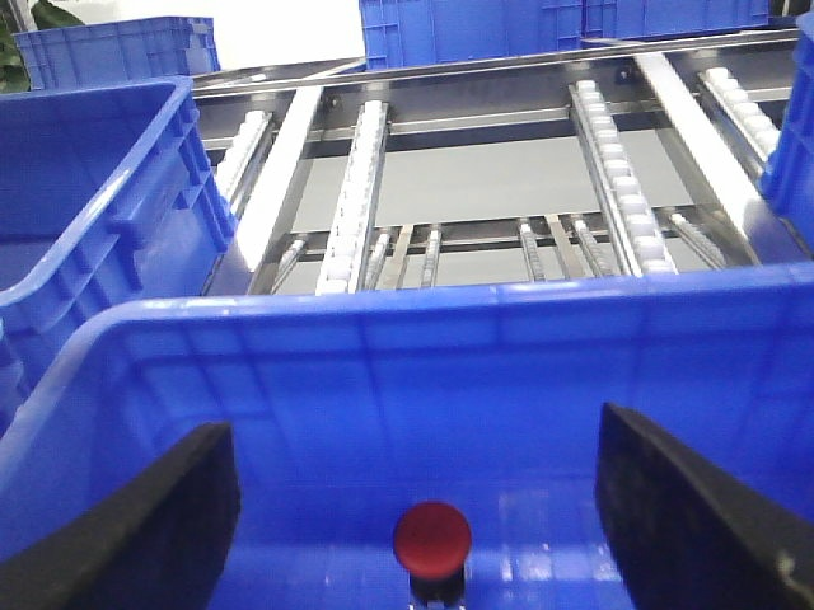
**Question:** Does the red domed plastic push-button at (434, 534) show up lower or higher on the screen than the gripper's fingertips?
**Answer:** Lower

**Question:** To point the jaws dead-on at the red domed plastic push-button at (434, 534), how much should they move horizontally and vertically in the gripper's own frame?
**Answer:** Right 0.4 inches and down 5.9 inches

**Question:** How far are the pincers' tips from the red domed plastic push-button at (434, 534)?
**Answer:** About 8.4 inches

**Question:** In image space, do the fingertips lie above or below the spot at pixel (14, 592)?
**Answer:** Above

